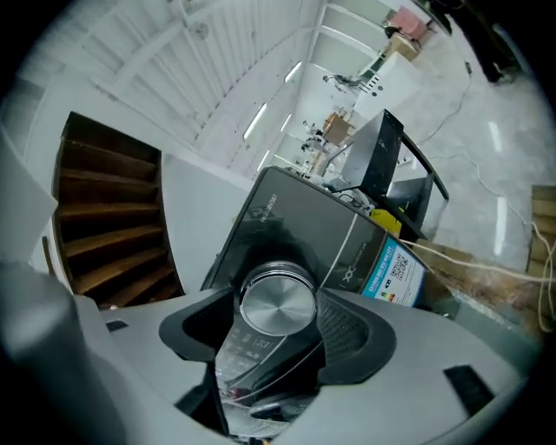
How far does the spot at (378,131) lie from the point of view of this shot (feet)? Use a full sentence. The camera depth at the spot at (378,131) is 1.5 feet.
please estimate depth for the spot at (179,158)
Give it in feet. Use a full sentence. The z-distance from the camera to the spot at (179,158) is 4.6 feet.
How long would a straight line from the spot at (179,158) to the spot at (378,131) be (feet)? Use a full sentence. distance from the spot at (179,158) to the spot at (378,131) is roughly 6.7 feet
